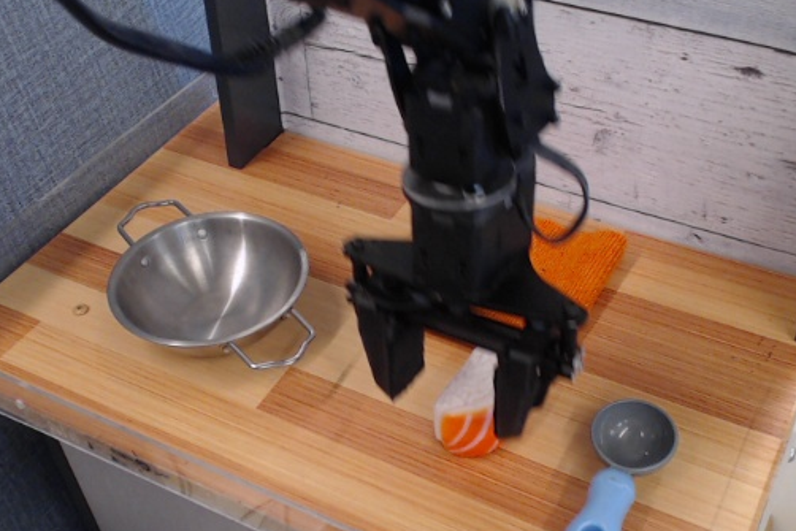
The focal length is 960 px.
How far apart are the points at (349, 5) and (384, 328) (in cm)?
15.2
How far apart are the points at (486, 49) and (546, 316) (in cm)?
10.1
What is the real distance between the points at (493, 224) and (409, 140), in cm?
4.3
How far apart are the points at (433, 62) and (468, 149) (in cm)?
4.3
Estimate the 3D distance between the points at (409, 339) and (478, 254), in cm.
7.7
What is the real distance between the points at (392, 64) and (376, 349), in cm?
12.4
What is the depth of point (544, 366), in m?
0.361
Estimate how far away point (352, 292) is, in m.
0.396
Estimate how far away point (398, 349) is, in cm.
40.0
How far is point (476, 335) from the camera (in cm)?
37.1
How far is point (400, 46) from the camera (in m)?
0.314
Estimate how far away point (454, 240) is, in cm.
34.0
